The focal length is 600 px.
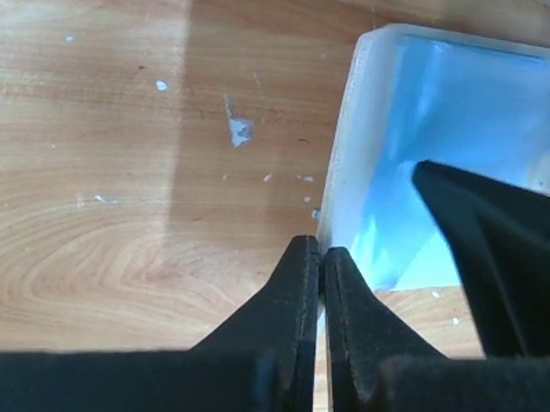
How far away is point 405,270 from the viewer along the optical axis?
221mm

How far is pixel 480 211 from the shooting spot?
6.65 inches

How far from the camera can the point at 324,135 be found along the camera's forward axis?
0.207 meters

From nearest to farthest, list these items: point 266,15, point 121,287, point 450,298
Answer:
1. point 266,15
2. point 121,287
3. point 450,298

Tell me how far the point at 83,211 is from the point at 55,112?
0.105ft

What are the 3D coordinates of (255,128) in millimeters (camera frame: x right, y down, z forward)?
(-6, -26, 197)

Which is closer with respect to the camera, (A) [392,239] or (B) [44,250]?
(B) [44,250]

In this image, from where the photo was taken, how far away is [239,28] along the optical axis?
0.182 meters

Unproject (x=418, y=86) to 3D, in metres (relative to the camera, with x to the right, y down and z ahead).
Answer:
(0.047, -0.040, 0.191)

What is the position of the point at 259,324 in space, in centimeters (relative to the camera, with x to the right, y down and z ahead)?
(-0.2, 1.8, 9.2)

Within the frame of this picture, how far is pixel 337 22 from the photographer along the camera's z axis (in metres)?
0.192

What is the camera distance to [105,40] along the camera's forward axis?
6.76 inches

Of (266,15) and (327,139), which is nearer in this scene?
(266,15)

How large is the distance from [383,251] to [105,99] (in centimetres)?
10.5

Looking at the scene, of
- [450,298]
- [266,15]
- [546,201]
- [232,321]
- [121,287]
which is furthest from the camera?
[450,298]

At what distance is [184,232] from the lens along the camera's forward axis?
204mm

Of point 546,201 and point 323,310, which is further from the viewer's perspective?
point 546,201

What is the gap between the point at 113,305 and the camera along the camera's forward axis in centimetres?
20.6

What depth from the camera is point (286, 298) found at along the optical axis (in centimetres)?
10.5

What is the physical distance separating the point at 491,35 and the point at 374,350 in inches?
6.67

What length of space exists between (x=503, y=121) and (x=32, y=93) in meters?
0.156

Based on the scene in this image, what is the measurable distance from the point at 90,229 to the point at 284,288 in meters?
0.102

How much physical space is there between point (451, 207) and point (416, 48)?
2.03 inches
